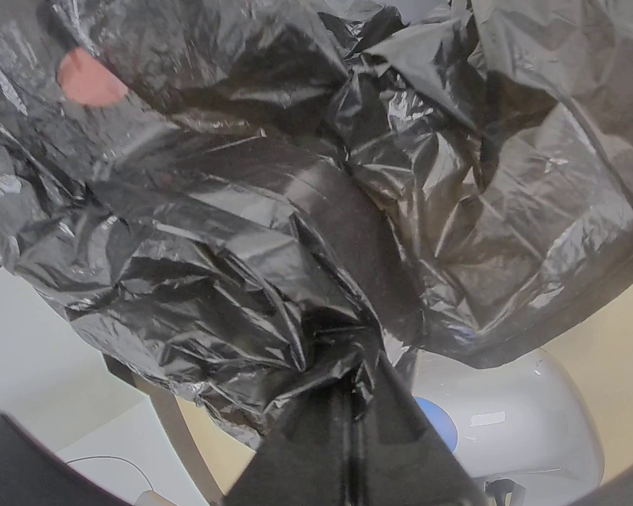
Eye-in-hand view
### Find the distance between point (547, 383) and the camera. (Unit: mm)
178 millimeters

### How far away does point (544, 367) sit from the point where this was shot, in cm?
18.5 centimeters

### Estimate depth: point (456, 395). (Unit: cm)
20.6 centimeters

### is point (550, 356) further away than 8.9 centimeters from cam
yes

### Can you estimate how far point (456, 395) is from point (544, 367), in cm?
9.4 centimeters

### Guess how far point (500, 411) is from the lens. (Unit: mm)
187 millimeters

